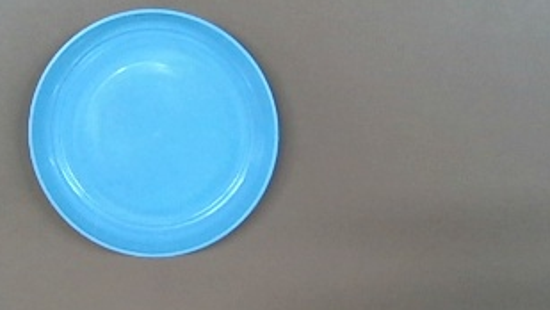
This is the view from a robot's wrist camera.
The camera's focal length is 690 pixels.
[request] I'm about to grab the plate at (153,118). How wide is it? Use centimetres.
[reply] 20.1
